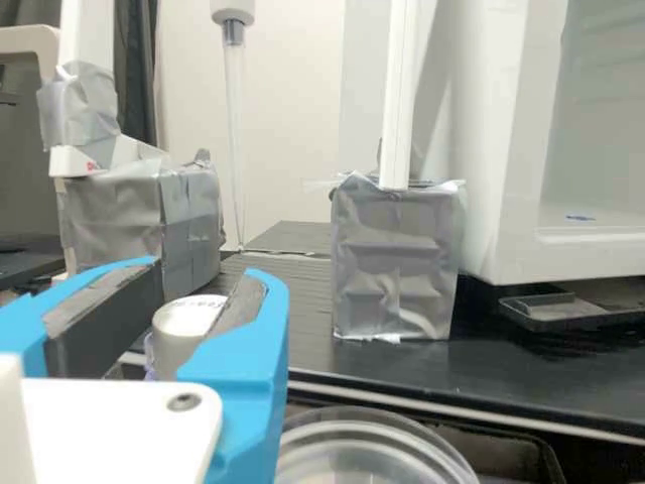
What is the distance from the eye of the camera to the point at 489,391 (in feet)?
0.846

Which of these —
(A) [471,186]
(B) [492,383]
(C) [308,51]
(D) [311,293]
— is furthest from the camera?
(C) [308,51]

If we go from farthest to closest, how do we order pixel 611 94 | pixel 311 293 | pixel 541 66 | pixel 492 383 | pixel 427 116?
pixel 611 94, pixel 311 293, pixel 427 116, pixel 541 66, pixel 492 383

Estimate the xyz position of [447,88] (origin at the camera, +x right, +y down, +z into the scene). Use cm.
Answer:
(10.0, -12.7, 36.6)

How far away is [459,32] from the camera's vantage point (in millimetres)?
343

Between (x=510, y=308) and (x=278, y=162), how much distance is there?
3.241ft

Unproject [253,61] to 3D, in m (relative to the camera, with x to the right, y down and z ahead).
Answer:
(-0.197, -0.486, 1.188)

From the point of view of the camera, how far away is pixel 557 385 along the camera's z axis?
26.7cm

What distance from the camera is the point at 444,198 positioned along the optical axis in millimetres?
302

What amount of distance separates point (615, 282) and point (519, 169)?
0.172 metres

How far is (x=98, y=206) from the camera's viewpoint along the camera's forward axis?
362 millimetres

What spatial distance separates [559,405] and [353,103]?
0.420 metres

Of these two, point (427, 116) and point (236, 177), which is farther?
point (427, 116)

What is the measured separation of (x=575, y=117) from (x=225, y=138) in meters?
0.907

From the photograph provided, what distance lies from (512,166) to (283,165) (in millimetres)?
964

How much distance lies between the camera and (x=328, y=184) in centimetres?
35.7

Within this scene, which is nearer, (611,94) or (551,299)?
(551,299)

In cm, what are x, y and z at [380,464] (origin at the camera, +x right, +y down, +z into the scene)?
(2.3, 9.7, 19.3)

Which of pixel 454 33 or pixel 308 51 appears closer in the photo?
pixel 454 33

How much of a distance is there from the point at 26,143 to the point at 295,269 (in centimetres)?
94.3

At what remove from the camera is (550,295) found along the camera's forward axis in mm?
342

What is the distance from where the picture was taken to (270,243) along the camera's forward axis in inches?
25.41

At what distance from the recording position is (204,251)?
42.2 centimetres
